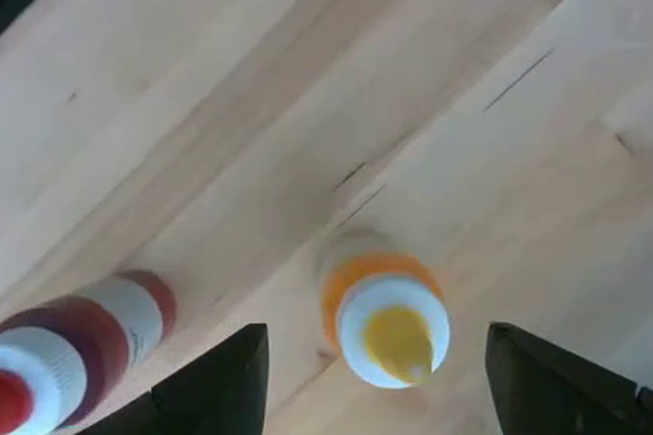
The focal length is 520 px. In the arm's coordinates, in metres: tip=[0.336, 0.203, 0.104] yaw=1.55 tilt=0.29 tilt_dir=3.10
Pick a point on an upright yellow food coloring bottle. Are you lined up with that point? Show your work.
Upright yellow food coloring bottle: pixel (381, 324)
Going straight down, the gripper lands at: (383, 342)
Offset right in the image ≈ -0.001 m
Offset up in the image ≈ 0.004 m
Image right, in the arm's axes = (cos(yaw), sin(yaw)) = (cos(1.55), sin(1.55)) = (0.021, 1.000)
Image up, in the arm's axes = (-sin(yaw), cos(yaw)) = (-1.000, 0.021)
Move = offset right · image right + offset up · image up = -0.001 · (0.021, 1.000) + 0.004 · (-1.000, 0.021) = (-0.004, -0.001) m
New position = tip + move = (0.336, 0.203) + (-0.004, -0.001) = (0.332, 0.202) m
Distance to move = √((-0.004)² + (-0.001)²) = 0.004 m
Lined up (within 0.02 m)? 0.004 < 0.02, so yes
